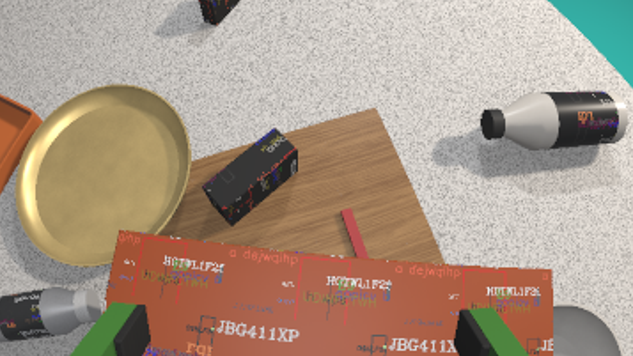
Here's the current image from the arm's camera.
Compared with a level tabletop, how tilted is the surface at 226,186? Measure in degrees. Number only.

0

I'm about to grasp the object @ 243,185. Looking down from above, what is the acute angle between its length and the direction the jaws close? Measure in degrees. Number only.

44

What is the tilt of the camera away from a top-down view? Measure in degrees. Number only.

23

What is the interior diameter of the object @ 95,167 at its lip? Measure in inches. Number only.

7.5

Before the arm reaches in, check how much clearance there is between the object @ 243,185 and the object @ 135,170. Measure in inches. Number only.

0.9

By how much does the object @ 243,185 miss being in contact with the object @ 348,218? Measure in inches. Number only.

2.2

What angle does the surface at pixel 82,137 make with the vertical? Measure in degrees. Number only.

90

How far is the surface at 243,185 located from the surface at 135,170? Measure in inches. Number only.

5.0

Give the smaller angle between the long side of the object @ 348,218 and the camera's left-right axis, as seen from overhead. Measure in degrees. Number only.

72

